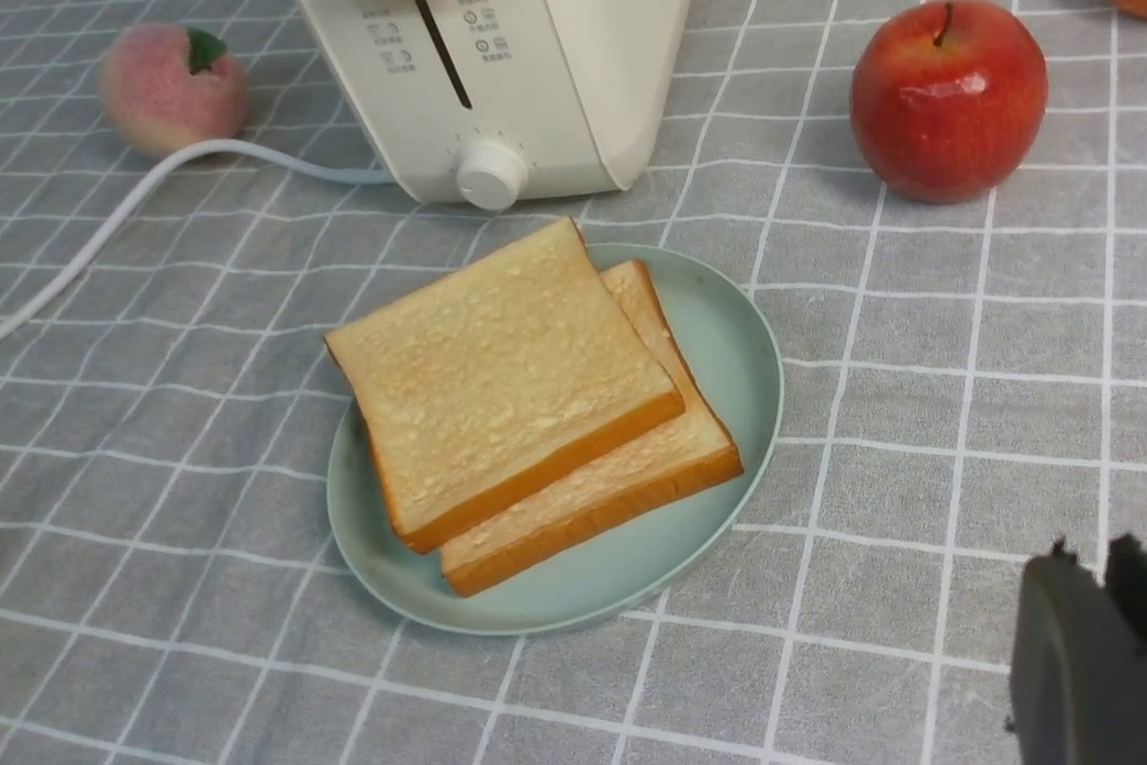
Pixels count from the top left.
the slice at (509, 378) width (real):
109 mm
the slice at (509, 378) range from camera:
387 mm
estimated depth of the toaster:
422 mm
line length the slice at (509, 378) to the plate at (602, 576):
85 mm
